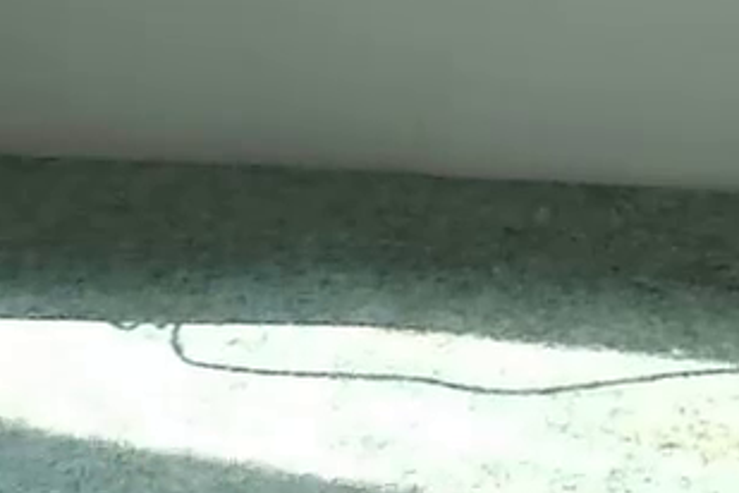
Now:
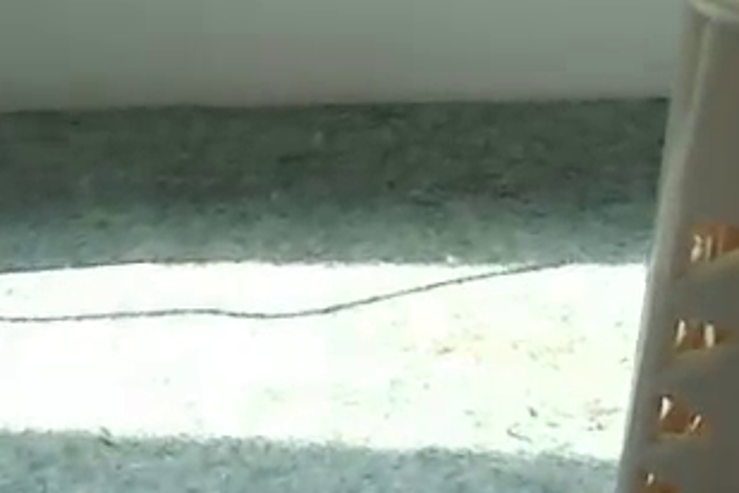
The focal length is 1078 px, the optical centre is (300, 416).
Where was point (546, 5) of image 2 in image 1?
out of view
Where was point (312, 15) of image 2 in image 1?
[546, 94]
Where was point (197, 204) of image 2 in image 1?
[417, 271]
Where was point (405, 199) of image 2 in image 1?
[629, 284]
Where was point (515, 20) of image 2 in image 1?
out of view
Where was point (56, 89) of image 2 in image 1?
[285, 147]
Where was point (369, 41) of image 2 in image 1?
[601, 123]
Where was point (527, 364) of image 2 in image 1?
out of view
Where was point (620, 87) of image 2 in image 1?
out of view
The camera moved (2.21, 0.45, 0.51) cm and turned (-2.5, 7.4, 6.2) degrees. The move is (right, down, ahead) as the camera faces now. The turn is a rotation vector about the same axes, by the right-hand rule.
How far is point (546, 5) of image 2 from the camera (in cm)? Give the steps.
In image 1: out of view, so can't triangulate
Estimated depth ≈ 42.0 cm
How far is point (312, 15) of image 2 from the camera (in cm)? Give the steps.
In image 1: (546, 94)
Lens distortion: small
With the camera's turn undone = (546, 94) rotated by (2.5, -7.4, -6.2) degrees = (367, 31)
Shift in x = 367 - 312 = 55 px
Pixels from centre = 367 - 300 = 67 px
Depth = (focal length · move right - pixels from centre · move ahead) / shift = (1078 · 2.21 - 67 · 0.51) / 55 = (2382.38 - 34.17) / 55 = 2348.21 / 55 = 42.7 cm
